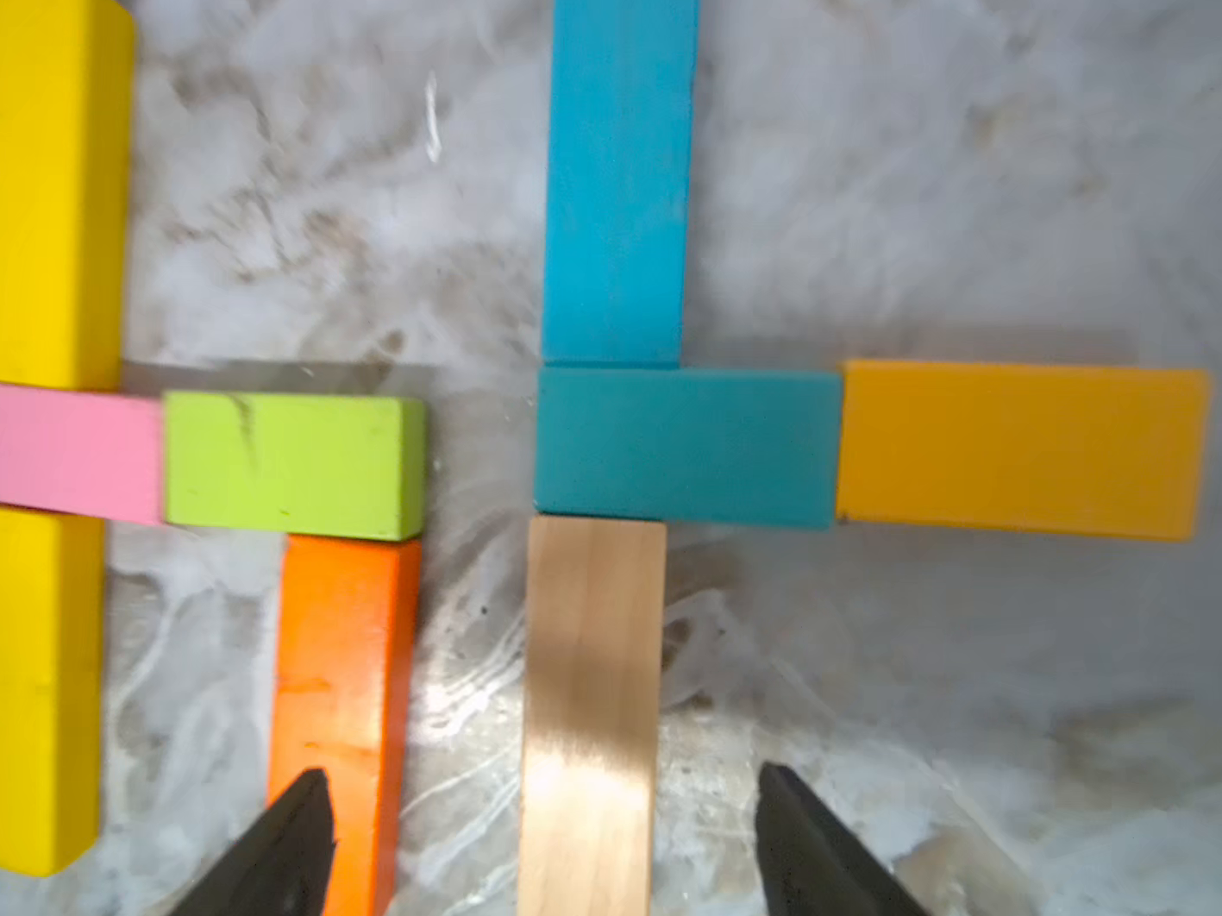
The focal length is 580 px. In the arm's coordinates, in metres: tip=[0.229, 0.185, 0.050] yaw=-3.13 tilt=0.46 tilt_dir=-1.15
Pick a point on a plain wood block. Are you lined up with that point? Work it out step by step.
Plain wood block: pixel (587, 670)
Spot straight below the gripper: (579, 712)
Offset right in the picture ≈ 0.001 m
Offset up in the picture ≈ 0.008 m
Picture right, in the arm's axes = (cos(yaw), sin(yaw)) = (cos(-3.13), sin(-3.13)) = (-1.000, -0.012)
Picture up, in the arm's axes = (-sin(yaw), cos(yaw)) = (0.012, -1.000)
Move = offset right · picture right + offset up · picture up = 0.001 · (-1.000, -0.012) + 0.008 · (0.012, -1.000) = (-0.001, -0.008) m
Goal = tip + move = (0.229, 0.185) + (-0.001, -0.008) = (0.228, 0.177) m
Length of the move = √((-0.001)² + (-0.008)²) = 0.008 m
Lined up (within 0.02 m)? 0.008 < 0.02, so yes
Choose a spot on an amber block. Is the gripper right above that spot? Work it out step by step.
Amber block: pixel (1022, 452)
Spot straight below the gripper: (579, 712)
Offset right in the picture ≈ 0.082 m
Offset up in the picture ≈ 0.053 m
Picture right, in the arm's axes = (cos(yaw), sin(yaw)) = (cos(-3.13), sin(-3.13)) = (-1.000, -0.012)
Picture up, in the arm's axes = (-sin(yaw), cos(yaw)) = (0.012, -1.000)
Move = offset right · picture right + offset up · picture up = 0.082 · (-1.000, -0.012) + 0.053 · (0.012, -1.000) = (-0.081, -0.054) m
Goal = tip + move = (0.229, 0.185) + (-0.081, -0.054) = (0.148, 0.131) m
Length of the move = √((-0.081)² + (-0.054)²) = 0.097 m
Lined up (within 0.02 m)? 0.097 ≥ 0.02, so no
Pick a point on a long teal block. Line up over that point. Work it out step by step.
Long teal block: pixel (619, 159)
Spot straight below the gripper: (579, 712)
Offset right in the picture ≈ 0.007 m
Offset up in the picture ≈ 0.107 m
Picture right, in the arm's axes = (cos(yaw), sin(yaw)) = (cos(-3.13), sin(-3.13)) = (-1.000, -0.012)
Picture up, in the arm's axes = (-sin(yaw), cos(yaw)) = (0.012, -1.000)
Move = offset right · picture right + offset up · picture up = 0.007 · (-1.000, -0.012) + 0.107 · (0.012, -1.000) = (-0.006, -0.107) m
Goal = tip + move = (0.229, 0.185) + (-0.006, -0.107) = (0.223, 0.078) m
Length of the move = √((-0.006)² + (-0.107)²) = 0.107 m
Already lined up (within 0.02 m)? 0.107 ≥ 0.02, so no
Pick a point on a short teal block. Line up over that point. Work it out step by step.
Short teal block: pixel (682, 448)
Spot straight below the gripper: (579, 712)
Offset right in the picture ≈ 0.021 m
Offset up in the picture ≈ 0.053 m
Picture right, in the arm's axes = (cos(yaw), sin(yaw)) = (cos(-3.13), sin(-3.13)) = (-1.000, -0.012)
Picture up, in the arm's axes = (-sin(yaw), cos(yaw)) = (0.012, -1.000)
Move = offset right · picture right + offset up · picture up = 0.021 · (-1.000, -0.012) + 0.053 · (0.012, -1.000) = (-0.020, -0.053) m
Goal = tip + move = (0.229, 0.185) + (-0.020, -0.053) = (0.209, 0.132) m
Length of the move = √((-0.020)² + (-0.053)²) = 0.057 m
Already lined up (within 0.02 m)? 0.057 ≥ 0.02, so no
